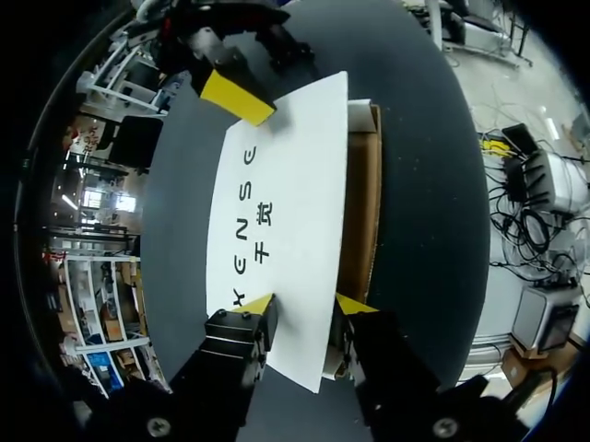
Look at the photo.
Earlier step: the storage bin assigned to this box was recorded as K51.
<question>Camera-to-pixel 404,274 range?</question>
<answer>Its depth is about 0.132 m.</answer>
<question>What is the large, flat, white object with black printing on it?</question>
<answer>It is the lid of a cardboard box.</answer>
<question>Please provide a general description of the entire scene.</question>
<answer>A fisheye view shows a dark table bearing an open cardboard box, whose white printed lid is tilted and held by dark gripper fingers with yellow tips. Another dark device with a yellow tip is at the upper left of the table. The surrounding room contains shelving, tangled cables and assorted equipment.</answer>
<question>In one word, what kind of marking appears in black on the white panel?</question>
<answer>Lettering</answer>
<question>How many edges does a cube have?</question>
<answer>A cube has twelve edges.</answer>
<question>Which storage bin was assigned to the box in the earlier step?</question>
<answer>Bin K51</answer>
